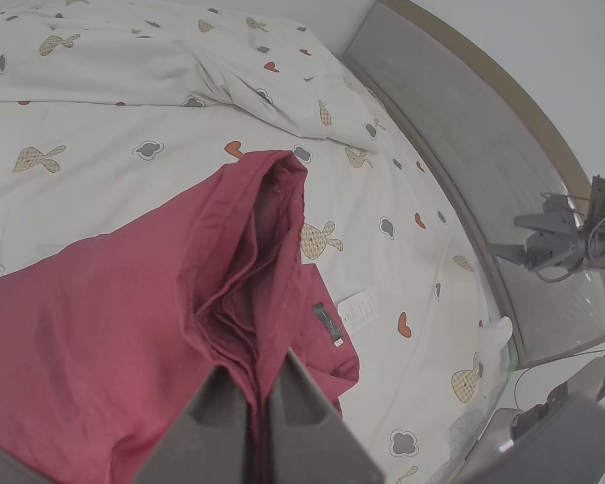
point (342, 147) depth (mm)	523
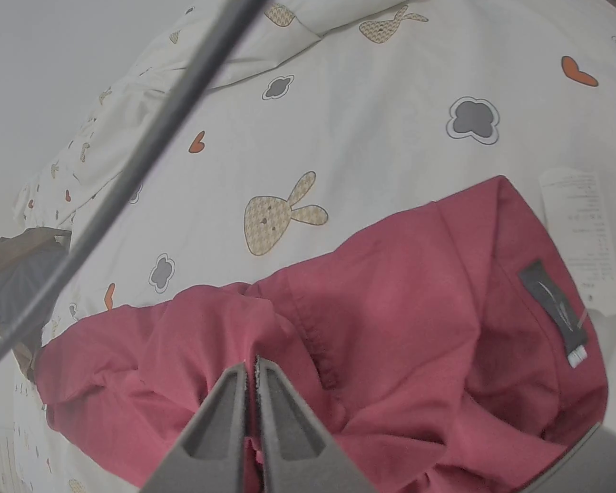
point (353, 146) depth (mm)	206
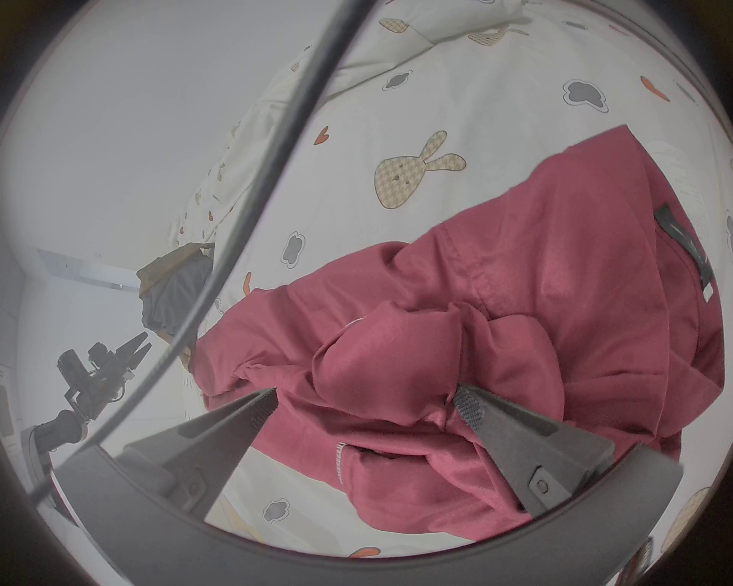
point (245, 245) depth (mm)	349
